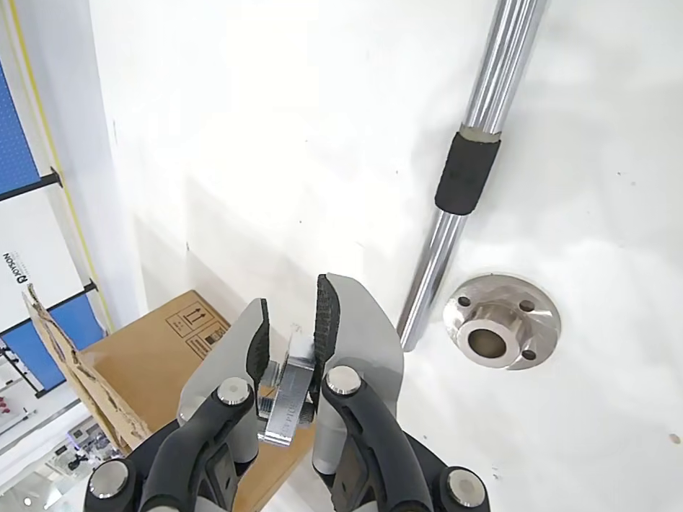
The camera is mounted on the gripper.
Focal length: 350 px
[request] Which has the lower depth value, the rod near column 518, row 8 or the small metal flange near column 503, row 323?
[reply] the rod
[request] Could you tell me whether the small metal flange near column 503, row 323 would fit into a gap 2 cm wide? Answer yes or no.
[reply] no
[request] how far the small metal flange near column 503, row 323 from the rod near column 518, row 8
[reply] 5.0 in
